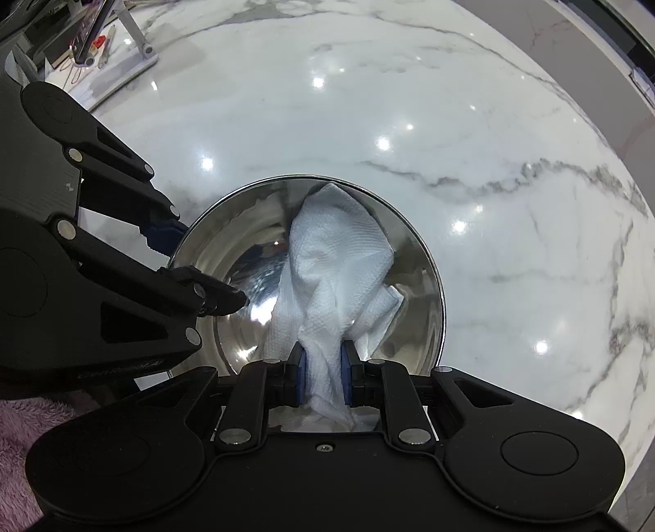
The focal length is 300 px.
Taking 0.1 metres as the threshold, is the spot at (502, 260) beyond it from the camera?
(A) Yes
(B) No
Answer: A
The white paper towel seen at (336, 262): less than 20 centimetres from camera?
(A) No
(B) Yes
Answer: B
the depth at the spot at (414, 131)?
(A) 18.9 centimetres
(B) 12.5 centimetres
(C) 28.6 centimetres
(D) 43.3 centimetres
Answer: A
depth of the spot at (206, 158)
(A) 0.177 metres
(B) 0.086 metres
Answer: A
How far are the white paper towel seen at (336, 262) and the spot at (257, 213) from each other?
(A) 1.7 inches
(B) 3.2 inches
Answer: A
